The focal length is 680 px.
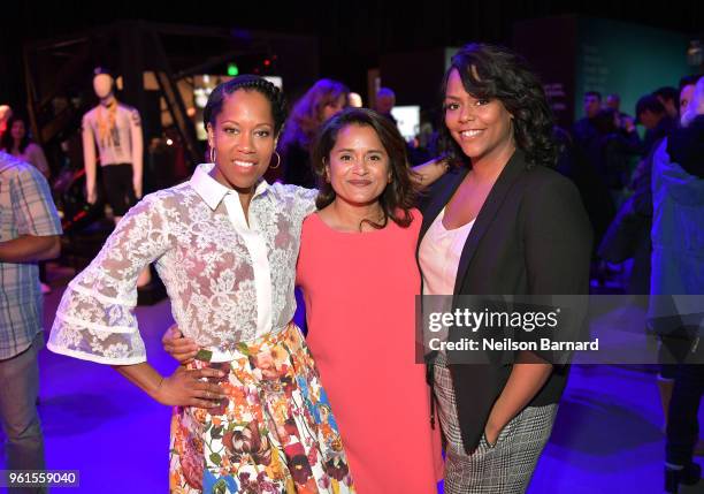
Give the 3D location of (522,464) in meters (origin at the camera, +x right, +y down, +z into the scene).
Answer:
(0.45, 0.57, 1.77)

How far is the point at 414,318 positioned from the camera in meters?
2.04

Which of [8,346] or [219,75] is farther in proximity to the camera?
[219,75]

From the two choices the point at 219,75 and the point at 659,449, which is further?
the point at 219,75

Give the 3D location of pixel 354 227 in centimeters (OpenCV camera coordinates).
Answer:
(1, -6, 211)

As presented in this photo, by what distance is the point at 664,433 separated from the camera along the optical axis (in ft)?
11.6

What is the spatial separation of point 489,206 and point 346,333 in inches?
23.1

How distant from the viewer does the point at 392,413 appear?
6.66ft

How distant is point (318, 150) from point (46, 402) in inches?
112

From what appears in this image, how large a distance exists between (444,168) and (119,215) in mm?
5042

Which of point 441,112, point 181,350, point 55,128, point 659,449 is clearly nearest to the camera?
point 181,350

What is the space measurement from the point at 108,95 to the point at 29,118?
15.9 feet

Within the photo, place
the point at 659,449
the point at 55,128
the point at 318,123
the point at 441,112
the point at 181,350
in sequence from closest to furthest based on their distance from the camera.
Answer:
the point at 181,350, the point at 441,112, the point at 659,449, the point at 318,123, the point at 55,128

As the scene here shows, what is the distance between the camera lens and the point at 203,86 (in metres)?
9.93

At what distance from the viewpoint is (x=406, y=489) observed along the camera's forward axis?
204cm

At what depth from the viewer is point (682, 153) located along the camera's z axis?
267cm

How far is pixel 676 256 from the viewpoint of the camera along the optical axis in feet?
9.36

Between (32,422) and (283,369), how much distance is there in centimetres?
126

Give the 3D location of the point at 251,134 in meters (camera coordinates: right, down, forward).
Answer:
(-0.25, -0.28, 1.68)

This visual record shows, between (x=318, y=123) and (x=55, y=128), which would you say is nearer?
(x=318, y=123)

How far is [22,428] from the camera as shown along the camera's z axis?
7.84 ft

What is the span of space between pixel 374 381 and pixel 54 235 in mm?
1256

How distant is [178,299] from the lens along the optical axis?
1.62 metres
